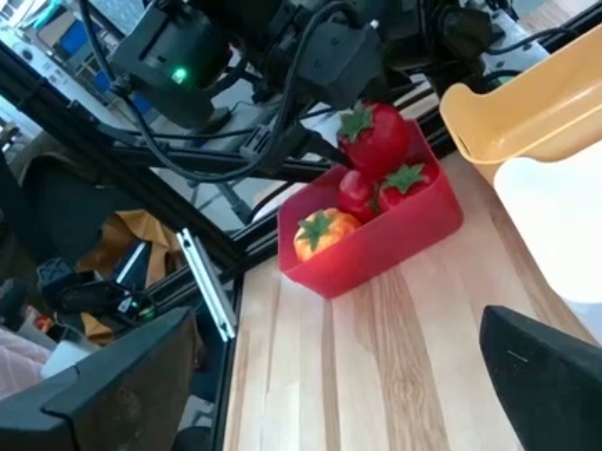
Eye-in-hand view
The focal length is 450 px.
forward gap from the gripper tips along the gripper's axis to the red tomato seen at (x=372, y=133):
34.7 cm
forward gap from the gripper tips along the gripper's axis to the red basket seen at (x=425, y=219):
30.5 cm
forward gap from the gripper tips along the gripper's axis to the red pepper seen at (x=413, y=177):
32.0 cm
fingertip aim correction toward the red tomato seen at (x=372, y=133):
right by 6.1 cm, then up by 1.1 cm
the red basket seen at (x=425, y=219) horizontal side vs hand:
right
L/R of the red pepper seen at (x=413, y=177) w.r.t. gripper:
right
